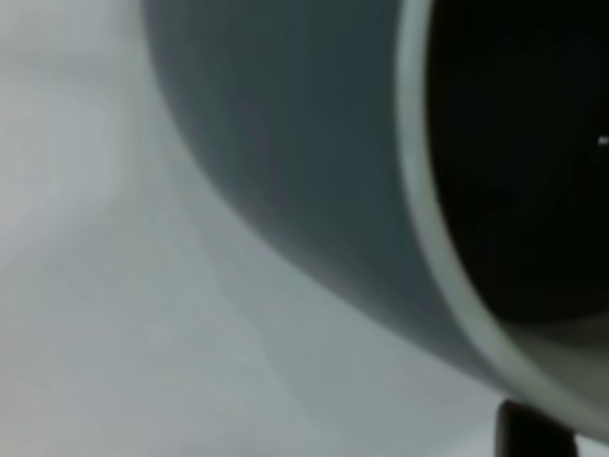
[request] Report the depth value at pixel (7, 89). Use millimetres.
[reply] 164 mm
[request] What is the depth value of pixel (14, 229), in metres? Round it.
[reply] 0.17 m
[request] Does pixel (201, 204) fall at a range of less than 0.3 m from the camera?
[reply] Yes
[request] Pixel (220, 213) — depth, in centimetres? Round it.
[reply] 18 cm
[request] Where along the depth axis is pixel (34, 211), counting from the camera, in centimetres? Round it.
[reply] 17 cm
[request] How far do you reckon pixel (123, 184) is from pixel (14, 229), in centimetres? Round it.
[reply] 2 cm
